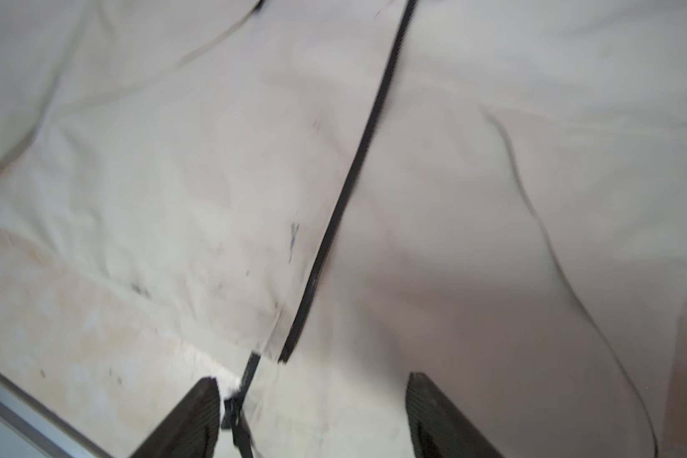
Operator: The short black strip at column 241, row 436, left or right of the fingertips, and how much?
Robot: I'd say 46 mm to the left.
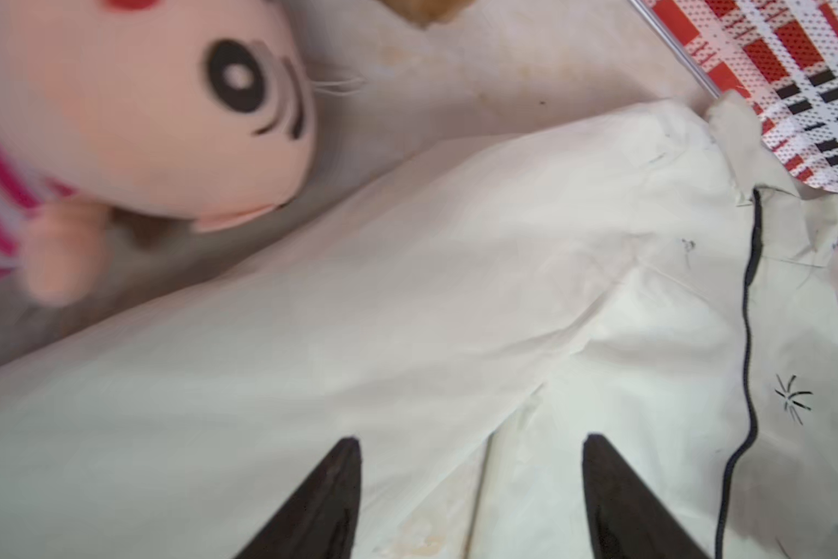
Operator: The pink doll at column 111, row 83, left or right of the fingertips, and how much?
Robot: I'd say 110 mm to the left.
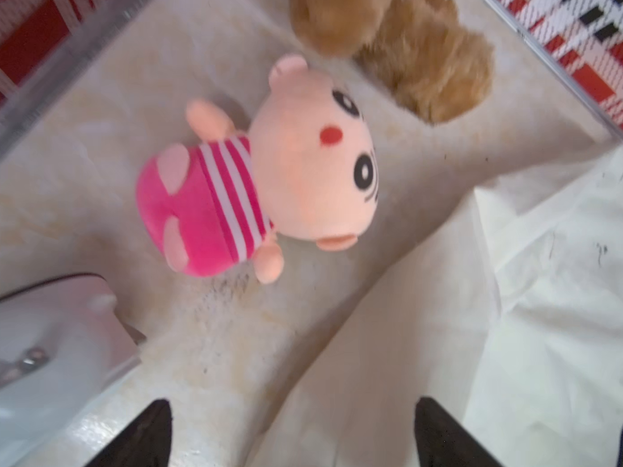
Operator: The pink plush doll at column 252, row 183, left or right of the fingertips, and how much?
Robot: I'd say 25 mm to the left.
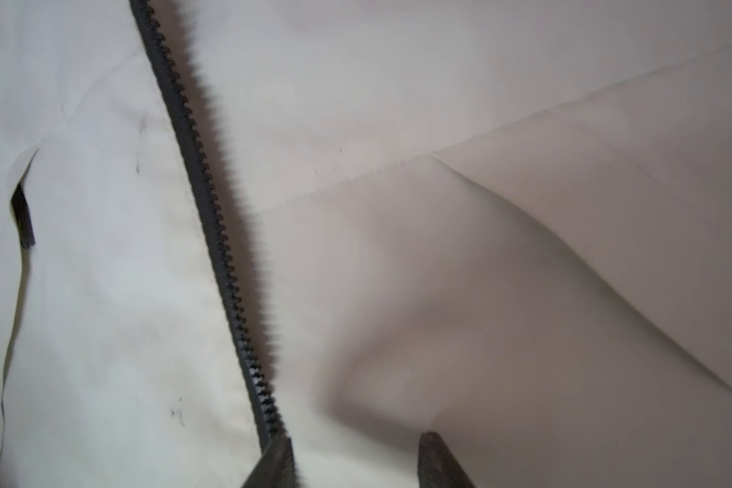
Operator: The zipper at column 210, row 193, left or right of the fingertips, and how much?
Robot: I'd say 53 mm to the left.
